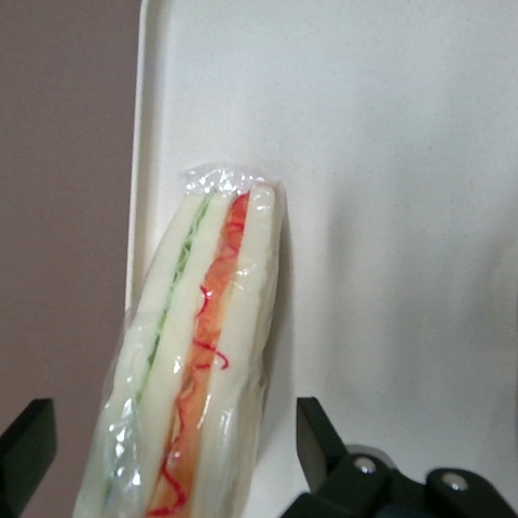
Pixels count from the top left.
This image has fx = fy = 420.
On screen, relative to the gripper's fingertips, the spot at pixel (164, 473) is lower.
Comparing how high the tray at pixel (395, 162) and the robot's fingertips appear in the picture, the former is higher.
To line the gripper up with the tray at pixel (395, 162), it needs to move 4 inches right.
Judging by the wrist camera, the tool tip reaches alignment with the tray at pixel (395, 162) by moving up.
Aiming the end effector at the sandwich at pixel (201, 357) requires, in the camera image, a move up.
